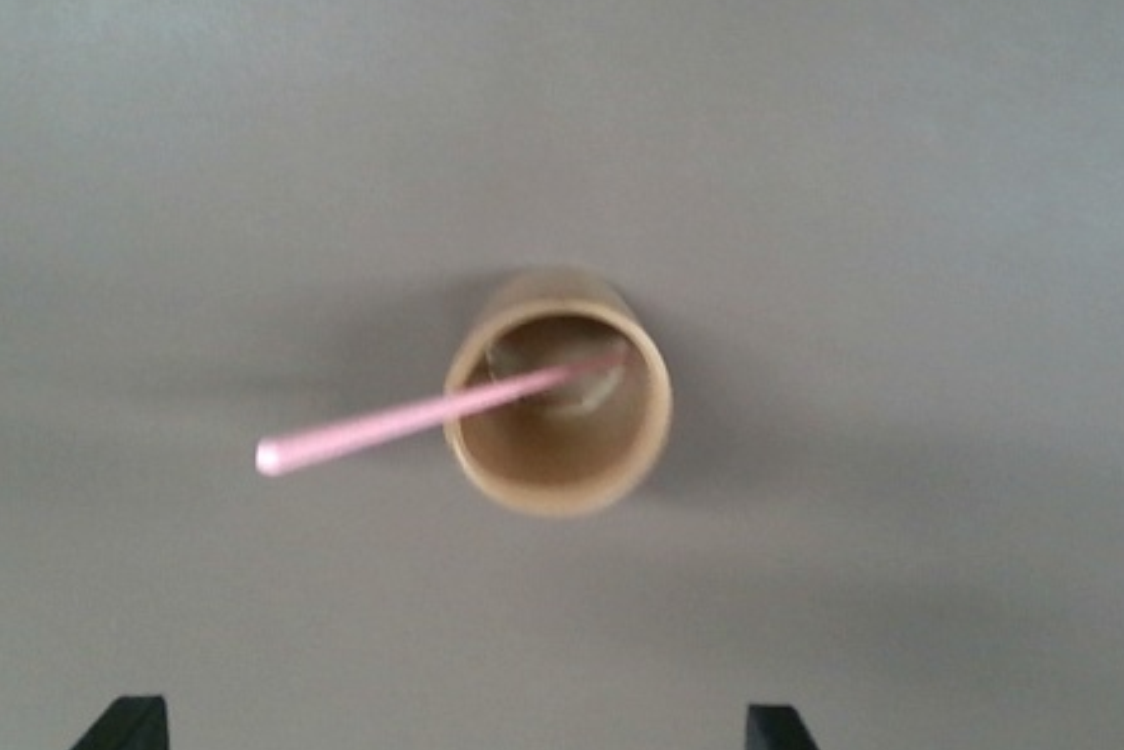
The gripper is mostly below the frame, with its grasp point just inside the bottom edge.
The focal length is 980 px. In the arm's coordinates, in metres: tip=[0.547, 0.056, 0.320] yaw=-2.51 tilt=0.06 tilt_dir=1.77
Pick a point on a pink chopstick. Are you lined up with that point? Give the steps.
Pink chopstick: at (325, 442)
Where the gripper would land: (517, 379)
Error right in the picture ≈ -0.050 m
Error up in the picture ≈ 0.018 m, ignoring height (the point only appears below the landing spot because of the viewpoint)
Picture right, in the arm's axes = (cos(yaw), sin(yaw)) = (cos(-2.51), sin(-2.51)) = (-0.807, -0.590)
Picture up, in the arm's axes = (-sin(yaw), cos(yaw)) = (0.590, -0.807)
Move = error right · picture right + error up · picture up = -0.050 · (-0.807, -0.590) + 0.018 · (0.590, -0.807) = (0.051, 0.015) m
New position = tip + move = (0.547, 0.056) + (0.051, 0.015) = (0.598, 0.071) m
Distance to move = √(0.051² + 0.015²) = 0.053 m
Lined up (within 0.02 m)? 0.053 ≥ 0.02, so no
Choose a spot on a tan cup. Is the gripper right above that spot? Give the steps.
Tan cup: at (555, 454)
Where the gripper would land: (517, 379)
Error right in the picture ≈ 0.018 m
Error up in the picture ≈ -0.019 m
Picture right, in the arm's axes = (cos(yaw), sin(yaw)) = (cos(-2.51), sin(-2.51)) = (-0.807, -0.590)
Picture up, in the arm's axes = (-sin(yaw), cos(yaw)) = (0.590, -0.807)
Move = error right · picture right + error up · picture up = 0.018 · (-0.807, -0.590) + (-0.019) · (0.590, -0.807) = (-0.026, 0.005) m
New position = tip + move = (0.547, 0.056) + (-0.026, 0.005) = (0.521, 0.061) m
Distance to move = √((-0.026)² + 0.005²) = 0.026 m
Lined up (within 0.02 m)? 0.026 ≥ 0.02, so no
